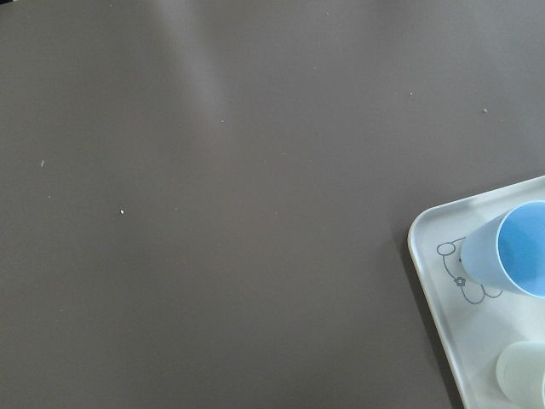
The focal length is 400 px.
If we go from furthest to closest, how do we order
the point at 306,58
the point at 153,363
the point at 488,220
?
the point at 306,58 → the point at 488,220 → the point at 153,363

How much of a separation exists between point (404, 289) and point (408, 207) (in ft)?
0.267

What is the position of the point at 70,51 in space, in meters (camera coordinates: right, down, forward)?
(-0.223, -0.171, 0.436)

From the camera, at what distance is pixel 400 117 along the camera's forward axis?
0.420 m

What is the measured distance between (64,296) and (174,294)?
0.107 metres

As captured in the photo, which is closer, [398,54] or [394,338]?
[394,338]

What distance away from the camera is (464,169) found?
408 mm

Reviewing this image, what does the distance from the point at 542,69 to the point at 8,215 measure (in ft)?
1.919

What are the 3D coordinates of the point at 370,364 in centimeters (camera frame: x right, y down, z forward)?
(9.0, 14.7, 36.9)

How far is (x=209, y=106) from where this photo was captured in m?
0.422

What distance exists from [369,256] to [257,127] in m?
0.175

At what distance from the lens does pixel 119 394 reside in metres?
0.364

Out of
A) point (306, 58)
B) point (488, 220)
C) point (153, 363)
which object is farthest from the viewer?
point (306, 58)

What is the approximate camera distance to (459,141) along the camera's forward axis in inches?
16.31

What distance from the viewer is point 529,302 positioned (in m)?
0.379

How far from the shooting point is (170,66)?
43.2 cm

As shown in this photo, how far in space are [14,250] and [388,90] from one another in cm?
41.7

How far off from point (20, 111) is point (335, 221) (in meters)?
0.353

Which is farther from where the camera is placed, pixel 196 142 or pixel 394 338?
pixel 196 142

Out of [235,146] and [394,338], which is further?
[235,146]

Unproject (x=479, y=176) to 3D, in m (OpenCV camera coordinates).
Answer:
(0.211, -0.031, 0.406)

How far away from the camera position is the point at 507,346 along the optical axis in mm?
371

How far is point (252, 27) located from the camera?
17.39 inches
